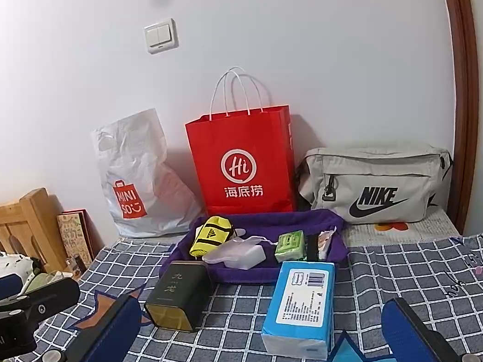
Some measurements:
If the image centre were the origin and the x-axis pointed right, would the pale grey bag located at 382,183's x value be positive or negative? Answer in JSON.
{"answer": "positive"}

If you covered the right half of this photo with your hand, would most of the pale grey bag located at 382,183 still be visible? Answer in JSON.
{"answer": "no"}

